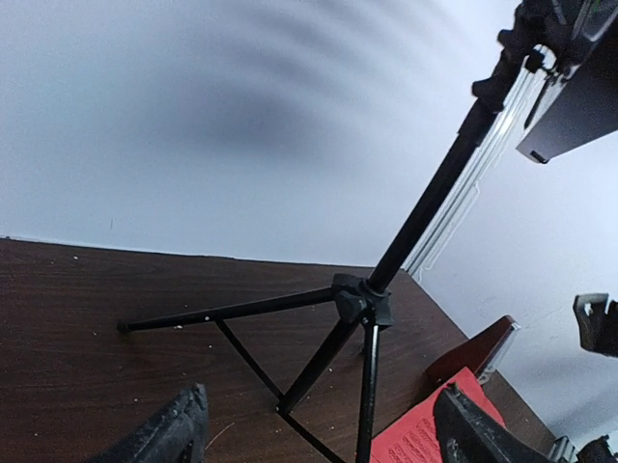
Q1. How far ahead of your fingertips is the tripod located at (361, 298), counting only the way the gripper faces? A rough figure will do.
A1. 16 cm

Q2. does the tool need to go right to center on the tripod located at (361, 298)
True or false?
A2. True

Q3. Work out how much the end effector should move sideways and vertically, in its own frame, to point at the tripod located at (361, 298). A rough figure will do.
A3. 3 cm right, then 7 cm down

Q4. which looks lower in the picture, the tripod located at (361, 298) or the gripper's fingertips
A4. The gripper's fingertips

